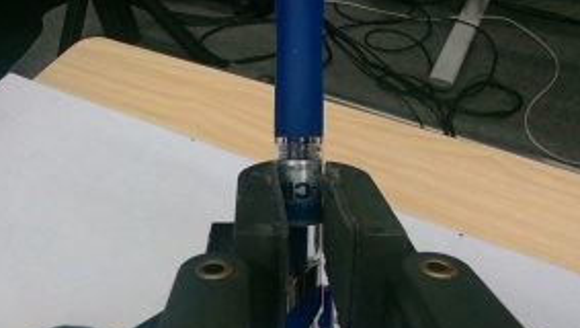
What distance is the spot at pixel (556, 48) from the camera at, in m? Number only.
1.42

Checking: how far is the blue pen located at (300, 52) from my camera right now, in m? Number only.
0.08

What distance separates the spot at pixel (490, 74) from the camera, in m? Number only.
1.35

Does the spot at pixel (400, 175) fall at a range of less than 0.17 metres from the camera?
no

